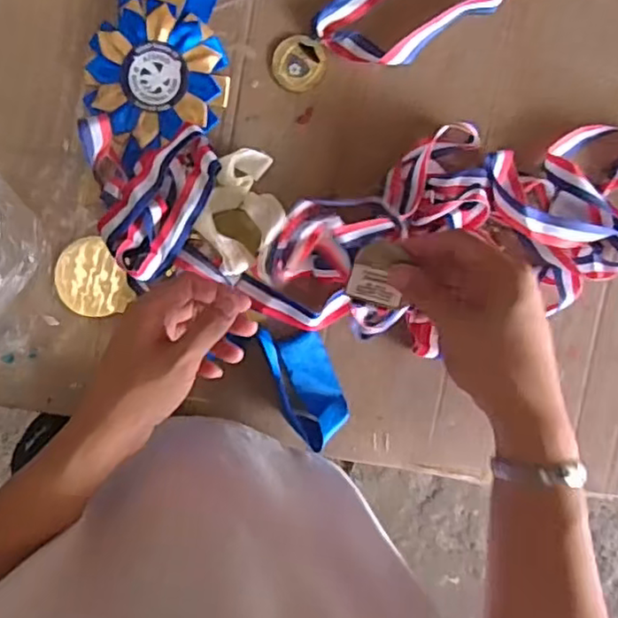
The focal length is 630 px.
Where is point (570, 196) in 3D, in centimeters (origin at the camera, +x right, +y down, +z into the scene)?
(23.6, -10.6, 63.5)

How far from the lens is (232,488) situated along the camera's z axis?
1.464ft

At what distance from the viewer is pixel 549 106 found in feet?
2.045

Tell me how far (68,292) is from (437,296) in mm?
336

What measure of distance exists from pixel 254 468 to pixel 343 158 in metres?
0.292

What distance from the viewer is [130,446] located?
0.392 meters

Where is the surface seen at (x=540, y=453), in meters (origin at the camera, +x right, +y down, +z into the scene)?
(0.127, 0.082, 0.389)

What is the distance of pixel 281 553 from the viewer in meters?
0.391

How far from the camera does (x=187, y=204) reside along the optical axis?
1.791 feet

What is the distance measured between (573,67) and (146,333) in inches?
18.74

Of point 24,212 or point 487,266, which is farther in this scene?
point 24,212

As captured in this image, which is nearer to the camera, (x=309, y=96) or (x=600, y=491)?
(x=309, y=96)

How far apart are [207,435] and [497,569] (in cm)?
23.2

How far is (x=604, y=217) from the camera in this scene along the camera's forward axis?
63.2 cm

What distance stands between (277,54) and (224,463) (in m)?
0.358

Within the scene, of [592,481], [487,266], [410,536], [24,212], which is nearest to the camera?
[487,266]

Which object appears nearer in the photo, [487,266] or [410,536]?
[487,266]

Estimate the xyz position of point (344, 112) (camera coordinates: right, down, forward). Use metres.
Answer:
(0.028, -0.180, 0.587)

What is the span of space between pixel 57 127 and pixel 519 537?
47.7 cm

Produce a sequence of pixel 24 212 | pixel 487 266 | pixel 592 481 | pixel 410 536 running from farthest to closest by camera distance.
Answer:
pixel 410 536 → pixel 592 481 → pixel 24 212 → pixel 487 266

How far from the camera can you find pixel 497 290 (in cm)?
40.2

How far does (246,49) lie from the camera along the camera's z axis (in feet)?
1.854

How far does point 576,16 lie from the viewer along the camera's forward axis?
2.047 ft
